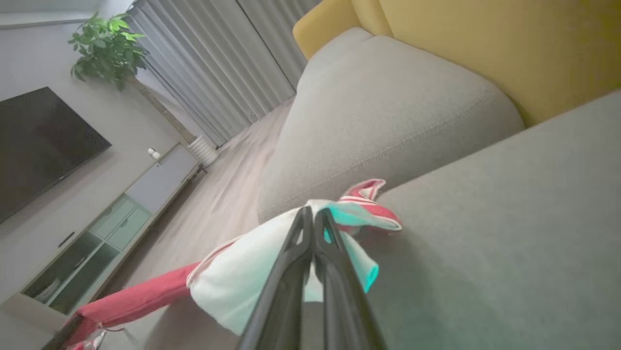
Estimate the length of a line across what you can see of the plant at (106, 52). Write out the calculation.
Actual size ≈ 78.1 cm
Opposite edges: (79, 79), (129, 31)
Apparent size = √((129 - 79)² + (79 - 31)²) = 69 px
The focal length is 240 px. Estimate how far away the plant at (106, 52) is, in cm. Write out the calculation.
Depth = focal length × actual size / apparent size = 240 × 78.1 / 69 = 271.7 cm
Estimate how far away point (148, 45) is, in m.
3.291
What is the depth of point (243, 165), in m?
2.331
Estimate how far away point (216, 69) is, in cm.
344.7
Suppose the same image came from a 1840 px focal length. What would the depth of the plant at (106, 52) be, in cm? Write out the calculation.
Depth = focal length × actual size / apparent size = 1840 × 78.1 / 69 = 2082.7 cm
